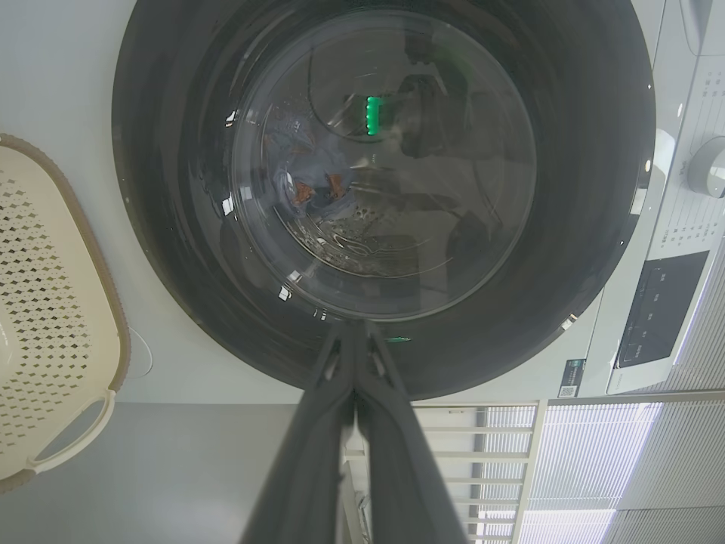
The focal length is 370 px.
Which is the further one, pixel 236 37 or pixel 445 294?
pixel 445 294

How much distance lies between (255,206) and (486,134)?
24.1 centimetres

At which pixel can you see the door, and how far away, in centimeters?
[183, 249], 38.0 centimeters

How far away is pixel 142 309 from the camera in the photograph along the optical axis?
467 mm

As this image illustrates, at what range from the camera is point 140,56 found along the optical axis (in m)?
0.307

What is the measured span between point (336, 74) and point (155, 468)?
2.469 feet

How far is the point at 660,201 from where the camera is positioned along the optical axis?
0.358 m

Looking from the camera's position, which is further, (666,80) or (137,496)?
(137,496)

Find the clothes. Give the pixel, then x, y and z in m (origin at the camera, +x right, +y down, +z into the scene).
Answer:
(316, 188), at (-0.047, -0.086, 0.387)

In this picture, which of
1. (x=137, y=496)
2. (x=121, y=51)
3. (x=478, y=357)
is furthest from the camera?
(x=137, y=496)

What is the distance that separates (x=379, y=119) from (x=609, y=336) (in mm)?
368

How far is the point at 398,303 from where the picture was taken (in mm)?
420

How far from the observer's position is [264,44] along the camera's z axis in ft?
1.049

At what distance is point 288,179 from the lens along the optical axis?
0.385m

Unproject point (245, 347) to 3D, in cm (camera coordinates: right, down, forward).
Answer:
(-13.3, 8.8, 41.6)

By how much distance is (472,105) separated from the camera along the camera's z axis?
334 millimetres

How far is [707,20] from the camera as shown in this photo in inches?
11.50

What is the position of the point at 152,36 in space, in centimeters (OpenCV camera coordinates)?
(-17.1, -19.3, 30.1)

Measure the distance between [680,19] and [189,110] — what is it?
1.402 ft
